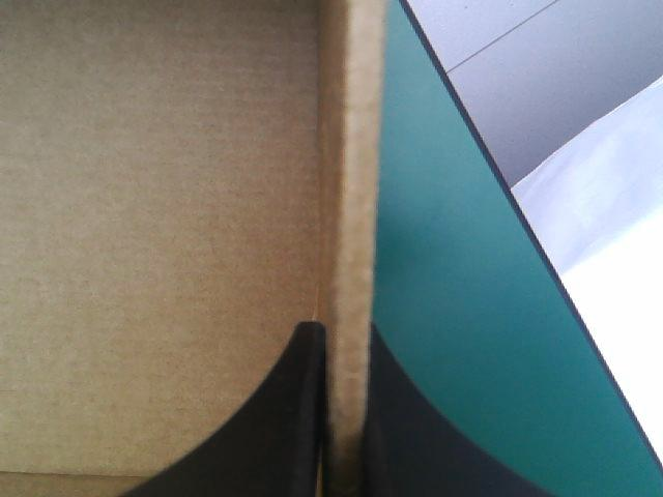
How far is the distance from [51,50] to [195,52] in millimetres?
42

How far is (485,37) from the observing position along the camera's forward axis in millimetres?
445

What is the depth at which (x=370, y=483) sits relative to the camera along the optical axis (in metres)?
0.068

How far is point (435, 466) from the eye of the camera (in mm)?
66

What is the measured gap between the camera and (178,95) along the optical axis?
156mm

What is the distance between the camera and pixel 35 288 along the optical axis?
17.0cm

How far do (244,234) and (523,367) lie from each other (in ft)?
0.400

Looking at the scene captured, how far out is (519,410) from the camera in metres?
0.206

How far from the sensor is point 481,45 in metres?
0.447

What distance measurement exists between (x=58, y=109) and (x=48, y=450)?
121 millimetres

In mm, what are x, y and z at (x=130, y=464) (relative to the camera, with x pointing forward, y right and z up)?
(187, -73, -87)

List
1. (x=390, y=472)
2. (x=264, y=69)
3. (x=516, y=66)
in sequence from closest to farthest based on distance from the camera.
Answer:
1. (x=390, y=472)
2. (x=264, y=69)
3. (x=516, y=66)

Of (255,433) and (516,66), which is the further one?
(516,66)

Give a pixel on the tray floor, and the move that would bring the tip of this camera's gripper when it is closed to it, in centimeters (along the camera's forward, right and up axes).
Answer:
(156, 206), offset (4.2, -5.7, 3.8)

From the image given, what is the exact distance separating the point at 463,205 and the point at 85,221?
0.131 metres

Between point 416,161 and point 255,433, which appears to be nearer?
point 255,433

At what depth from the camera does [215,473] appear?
63mm

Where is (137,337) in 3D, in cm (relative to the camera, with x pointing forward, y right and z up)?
(17.5, -6.6, -3.8)
